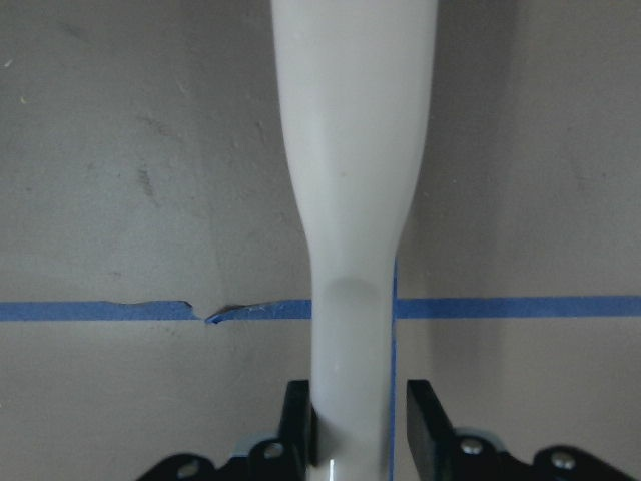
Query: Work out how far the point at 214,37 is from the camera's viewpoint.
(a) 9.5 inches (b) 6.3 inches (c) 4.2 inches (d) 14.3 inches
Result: b
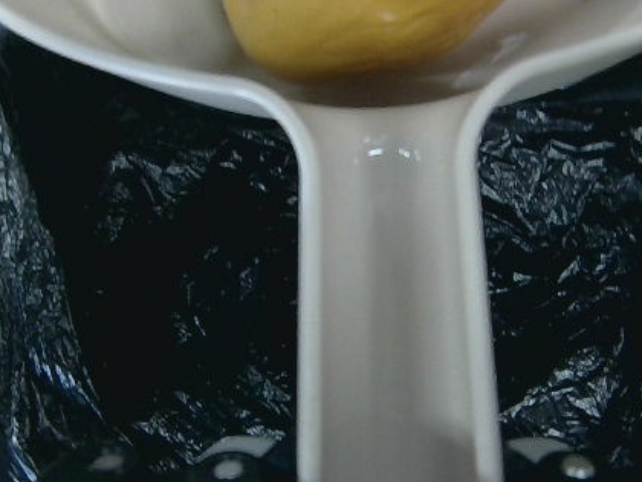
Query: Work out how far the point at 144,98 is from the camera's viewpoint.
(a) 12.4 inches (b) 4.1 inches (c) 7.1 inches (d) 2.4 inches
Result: a
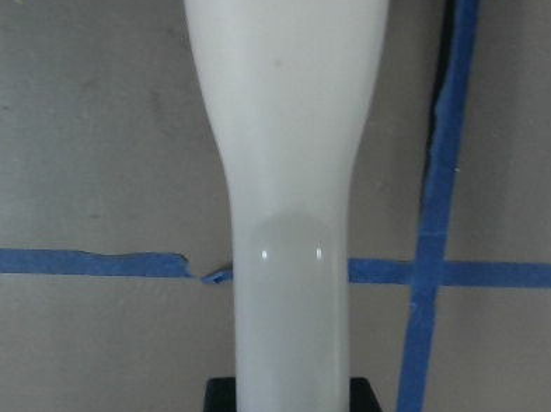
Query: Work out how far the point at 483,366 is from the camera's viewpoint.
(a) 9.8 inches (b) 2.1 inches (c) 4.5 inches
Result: a
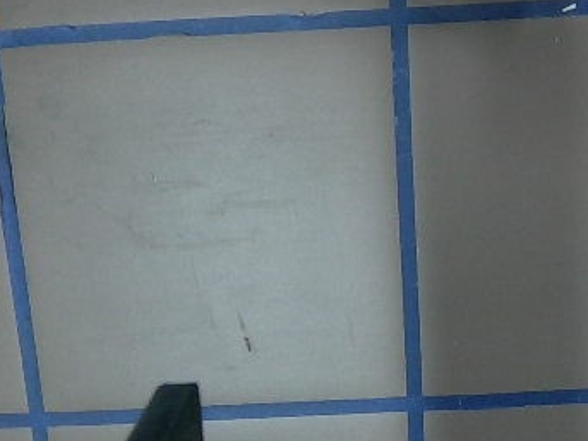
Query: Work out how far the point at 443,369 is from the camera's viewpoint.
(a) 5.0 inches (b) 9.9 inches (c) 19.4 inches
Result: c
